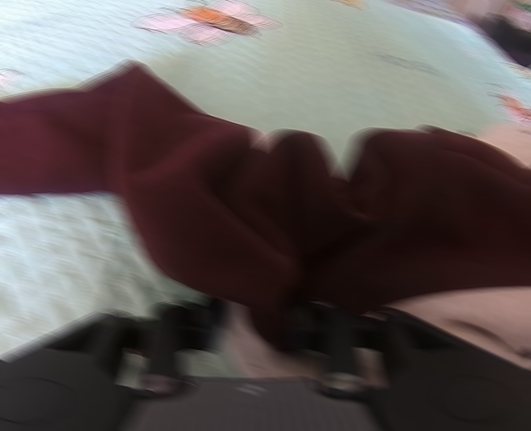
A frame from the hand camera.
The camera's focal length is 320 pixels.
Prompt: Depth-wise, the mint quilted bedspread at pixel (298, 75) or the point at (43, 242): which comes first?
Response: the point at (43, 242)

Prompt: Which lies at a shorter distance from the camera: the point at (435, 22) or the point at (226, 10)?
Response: the point at (226, 10)

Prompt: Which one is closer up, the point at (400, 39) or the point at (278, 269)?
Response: the point at (278, 269)

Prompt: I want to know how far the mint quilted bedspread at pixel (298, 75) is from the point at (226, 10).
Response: 7 in

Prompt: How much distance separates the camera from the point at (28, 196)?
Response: 6 in

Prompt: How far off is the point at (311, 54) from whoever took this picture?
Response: 13 in

